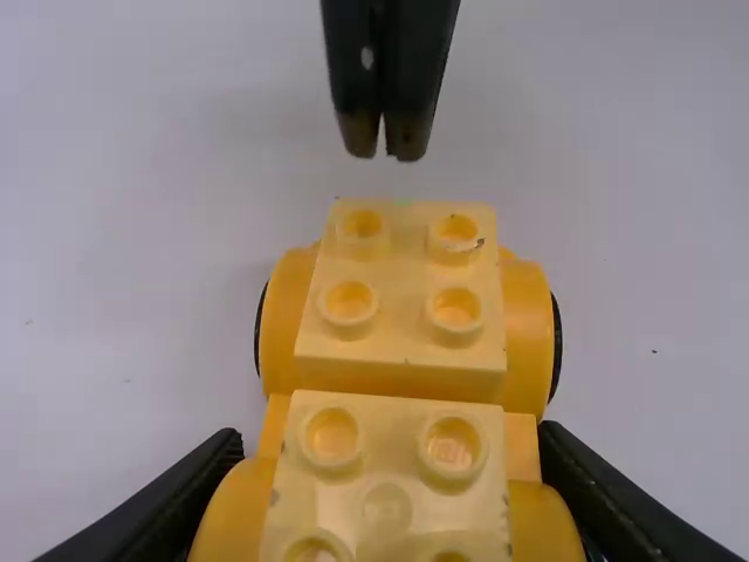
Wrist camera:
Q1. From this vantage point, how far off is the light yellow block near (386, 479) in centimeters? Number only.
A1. 6.2

